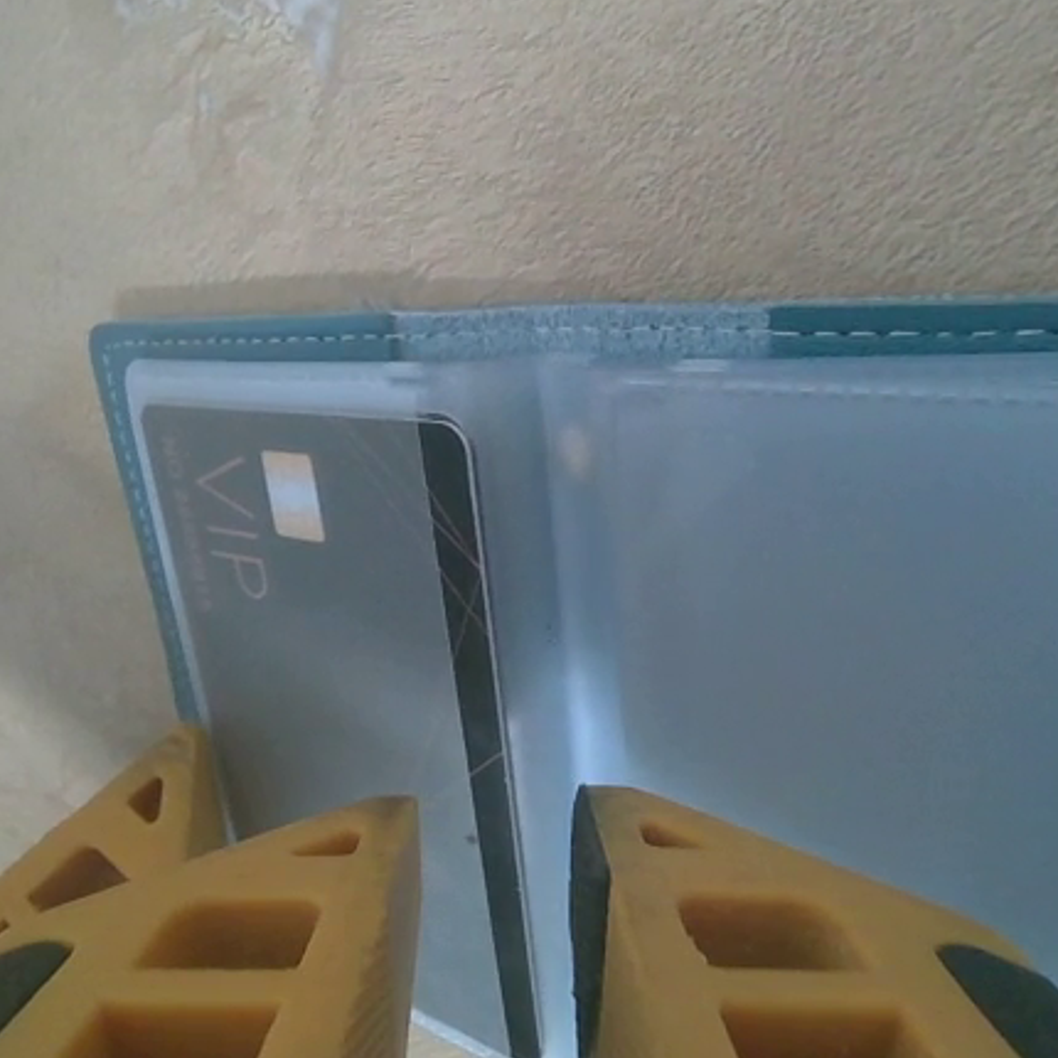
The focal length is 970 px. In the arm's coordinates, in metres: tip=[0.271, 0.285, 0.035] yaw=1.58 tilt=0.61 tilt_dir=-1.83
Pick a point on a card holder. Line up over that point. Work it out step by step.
Card holder: at (921, 613)
Spot straight below the gripper: (603, 740)
Gap right in the image ≈ 0.031 m
Gap up in the image ≈ 0.024 m
Image right, in the arm's axes = (cos(yaw), sin(yaw)) = (cos(1.58), sin(1.58)) = (-0.009, 1.000)
Image up, in the arm's axes = (-sin(yaw), cos(yaw)) = (-1.000, -0.009)
Move = gap right * image right + gap up * image up = 0.031 * (-0.009, 1.000) + 0.024 * (-1.000, -0.009) = (-0.024, 0.031) m
Target = tip + move = (0.271, 0.285) + (-0.024, 0.031) = (0.247, 0.316) m
Distance to move = sqrt((-0.024)^2 + 0.031^2) = 0.039 m
Already lined up (within 0.02 m)? 0.039 >= 0.02, so no
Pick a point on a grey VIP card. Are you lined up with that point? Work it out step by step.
Grey VIP card: at (323, 530)
Spot straight below the gripper: (603, 740)
Gap right in the image ≈ -0.034 m
Gap up in the image ≈ 0.021 m
Image right, in the arm's axes = (cos(yaw), sin(yaw)) = (cos(1.58), sin(1.58)) = (-0.009, 1.000)
Image up, in the arm's axes = (-sin(yaw), cos(yaw)) = (-1.000, -0.009)
Move = gap right * image right + gap up * image up = -0.034 * (-0.009, 1.000) + 0.021 * (-1.000, -0.009) = (-0.021, -0.034) m
Target = tip + move = (0.271, 0.285) + (-0.021, -0.034) = (0.250, 0.251) m
Distance to move = sqrt((-0.021)^2 + (-0.034)^2) = 0.040 m
Lined up (within 0.02 m)? 0.040 >= 0.02, so no
